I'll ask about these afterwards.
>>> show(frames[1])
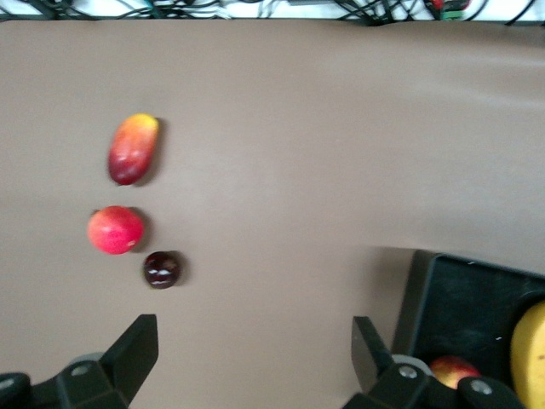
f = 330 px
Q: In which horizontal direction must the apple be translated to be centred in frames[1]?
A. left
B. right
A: A
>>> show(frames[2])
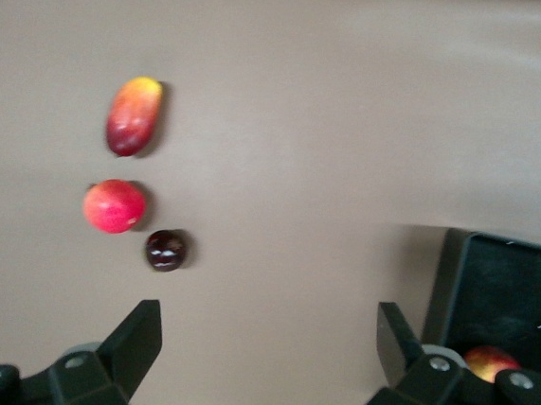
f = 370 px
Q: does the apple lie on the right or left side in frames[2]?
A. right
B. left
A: A
